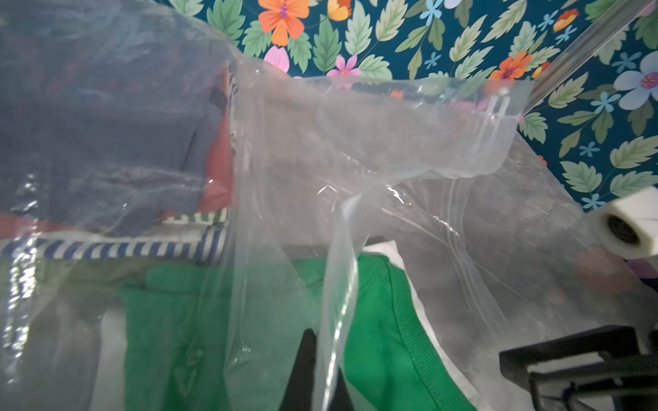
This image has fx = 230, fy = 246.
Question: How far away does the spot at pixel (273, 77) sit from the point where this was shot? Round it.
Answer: Its depth is about 0.36 m.

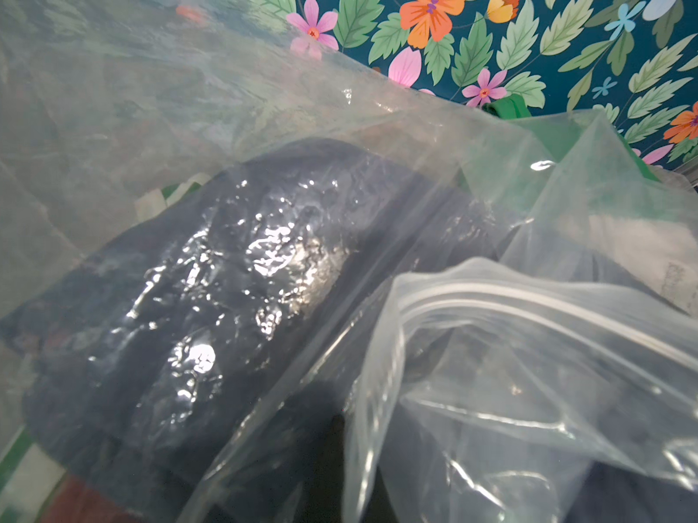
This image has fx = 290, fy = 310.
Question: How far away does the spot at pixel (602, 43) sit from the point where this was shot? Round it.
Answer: Its depth is about 0.36 m.

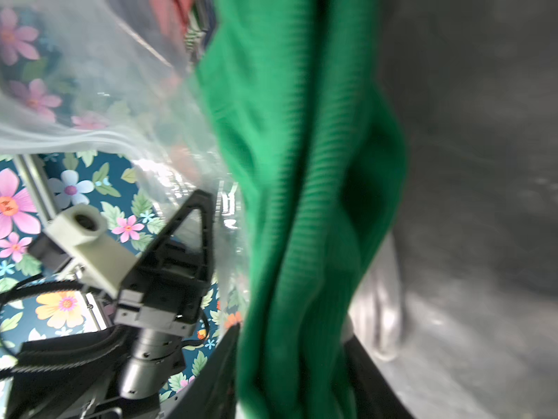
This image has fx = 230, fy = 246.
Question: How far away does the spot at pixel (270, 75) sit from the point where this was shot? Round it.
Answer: Its depth is about 0.06 m.

